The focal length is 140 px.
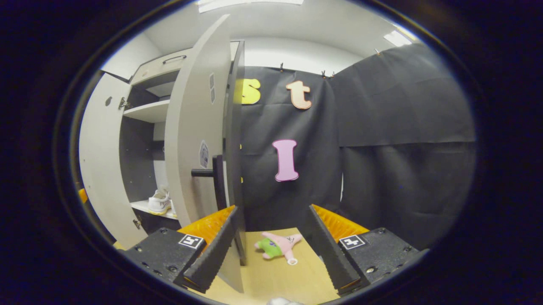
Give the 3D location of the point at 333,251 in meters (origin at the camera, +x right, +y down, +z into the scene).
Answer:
(0.040, 0.071, 0.061)

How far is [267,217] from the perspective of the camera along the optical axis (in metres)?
0.950

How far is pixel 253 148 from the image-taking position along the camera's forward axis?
95.5cm

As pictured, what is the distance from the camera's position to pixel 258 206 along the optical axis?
941 mm

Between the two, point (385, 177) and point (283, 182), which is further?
point (283, 182)

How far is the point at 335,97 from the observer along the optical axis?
37.22 inches

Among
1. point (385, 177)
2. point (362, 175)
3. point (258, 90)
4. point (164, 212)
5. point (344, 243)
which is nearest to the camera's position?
point (344, 243)

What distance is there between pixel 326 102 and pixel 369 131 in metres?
0.464

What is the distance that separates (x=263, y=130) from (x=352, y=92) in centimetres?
74.7

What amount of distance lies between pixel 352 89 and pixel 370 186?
785 mm

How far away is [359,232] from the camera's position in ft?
0.240

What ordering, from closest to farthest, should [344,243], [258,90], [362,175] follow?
[344,243] < [362,175] < [258,90]

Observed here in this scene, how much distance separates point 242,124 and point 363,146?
0.860 meters

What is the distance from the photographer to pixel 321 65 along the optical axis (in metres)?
0.975

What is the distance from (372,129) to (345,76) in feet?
1.734

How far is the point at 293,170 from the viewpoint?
976mm

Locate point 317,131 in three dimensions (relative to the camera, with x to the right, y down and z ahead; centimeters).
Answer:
(34.4, -21.6, 99.3)

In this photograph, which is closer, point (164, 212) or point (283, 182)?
point (164, 212)

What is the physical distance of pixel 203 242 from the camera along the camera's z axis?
0.211 ft

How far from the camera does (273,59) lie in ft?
3.085

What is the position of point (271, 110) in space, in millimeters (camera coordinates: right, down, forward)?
(-10, -383, 961)

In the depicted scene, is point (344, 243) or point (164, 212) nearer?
point (344, 243)

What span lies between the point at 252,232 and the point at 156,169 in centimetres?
76.3
